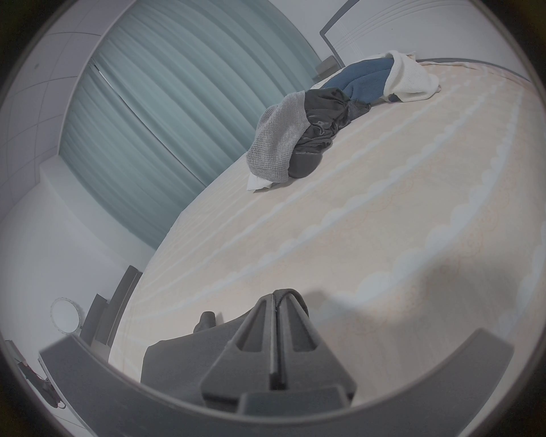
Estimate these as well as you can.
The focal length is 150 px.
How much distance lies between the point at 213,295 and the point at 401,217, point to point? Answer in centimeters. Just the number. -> 22.4
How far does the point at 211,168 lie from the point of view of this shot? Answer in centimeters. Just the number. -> 142.6
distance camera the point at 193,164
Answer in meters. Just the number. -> 1.380
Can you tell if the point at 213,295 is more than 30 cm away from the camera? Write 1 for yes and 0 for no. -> 0
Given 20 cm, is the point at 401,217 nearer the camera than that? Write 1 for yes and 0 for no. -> 1
